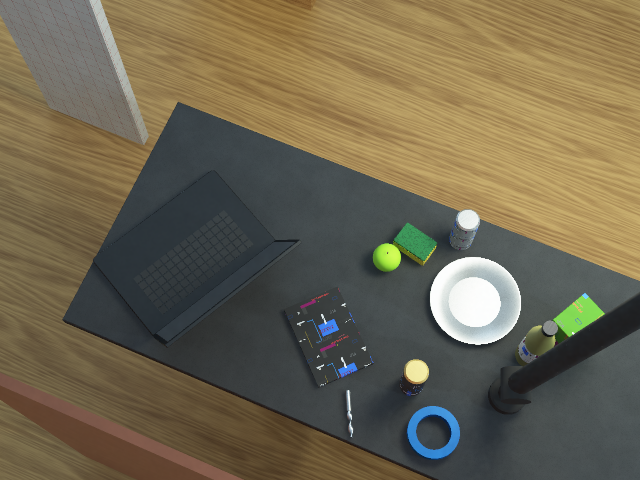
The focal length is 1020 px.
Q: I'd like the distance from the camera to the point at (554, 366). Roughly is fine.
A: Around 6 ft
Q: The can near (464, 229) — depth? Roughly is fine.
A: Around 7 ft
Q: How far does the point at (186, 363) lie from the point of view of this shot? Roughly is fine.
A: Around 7 ft
Q: Camera-to-point at (216, 283) range? Roughly is fine.
A: Around 8 ft
Q: Tell me the distance from the camera to the plate near (475, 300). Roughly is fine.
A: Around 8 ft
Q: Is the point at (497, 315) nearer the camera than the point at (49, 369), or is it the reverse?
A: The point at (497, 315)
Q: The sponge near (415, 244) — depth? Roughly is fine.
A: Around 8 ft
